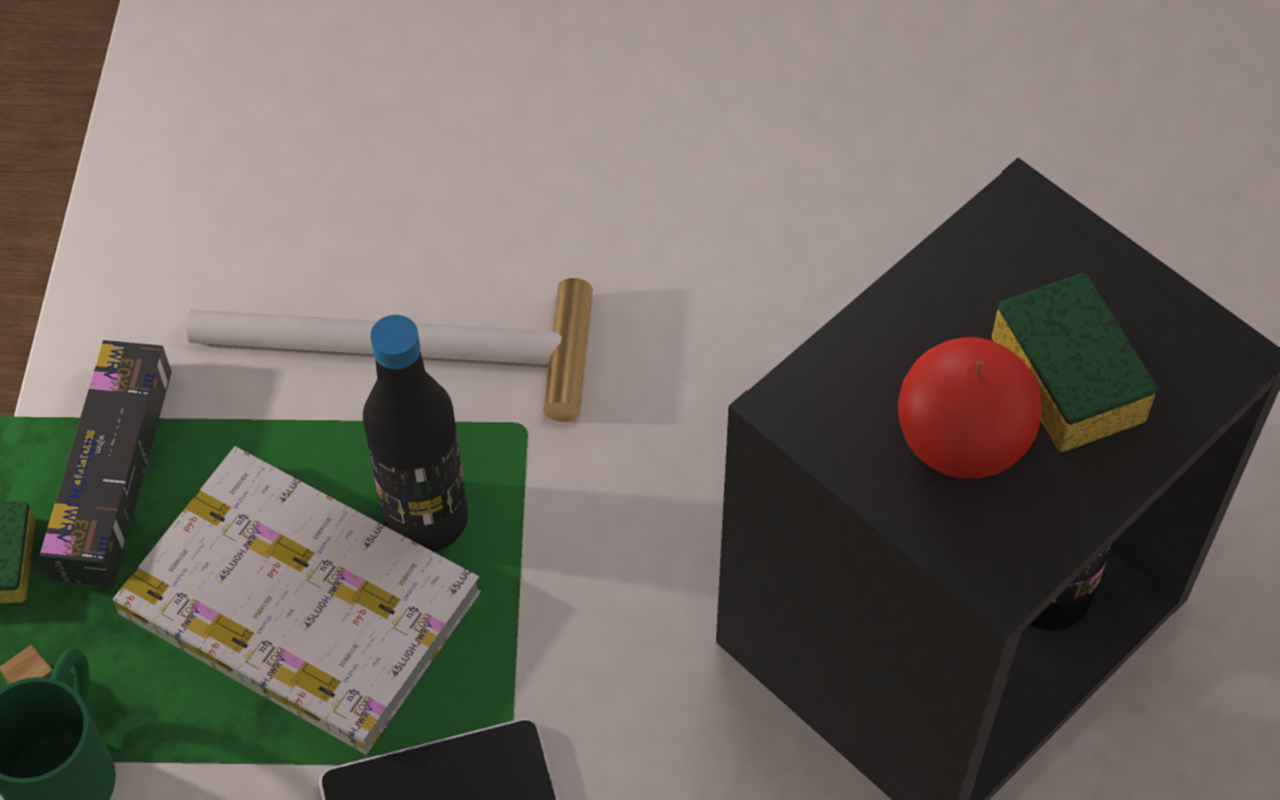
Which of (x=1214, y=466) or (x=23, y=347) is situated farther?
(x=23, y=347)

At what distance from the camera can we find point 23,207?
8.886 ft

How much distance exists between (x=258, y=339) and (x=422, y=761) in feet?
1.175

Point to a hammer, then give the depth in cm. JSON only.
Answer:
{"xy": [434, 341], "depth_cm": 164.8}

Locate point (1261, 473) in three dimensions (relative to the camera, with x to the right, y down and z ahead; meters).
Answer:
(0.447, 0.053, 1.612)

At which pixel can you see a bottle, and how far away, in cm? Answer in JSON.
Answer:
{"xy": [413, 441], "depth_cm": 145.9}

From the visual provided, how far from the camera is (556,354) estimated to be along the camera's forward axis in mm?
1640

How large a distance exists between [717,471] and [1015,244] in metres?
0.351

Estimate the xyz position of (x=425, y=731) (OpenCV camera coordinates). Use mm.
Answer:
(-144, 223, 1507)

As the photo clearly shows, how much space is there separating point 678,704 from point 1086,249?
1.379 feet

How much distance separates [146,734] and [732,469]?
46.1 centimetres

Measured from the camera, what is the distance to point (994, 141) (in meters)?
1.775

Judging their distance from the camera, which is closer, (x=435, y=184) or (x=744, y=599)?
(x=744, y=599)

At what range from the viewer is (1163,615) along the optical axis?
1.534 metres

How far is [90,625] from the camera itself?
61.06 inches

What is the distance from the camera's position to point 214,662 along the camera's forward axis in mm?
1522

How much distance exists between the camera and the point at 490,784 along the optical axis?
58.20 inches

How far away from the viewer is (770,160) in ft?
5.795

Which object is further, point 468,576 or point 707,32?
point 707,32
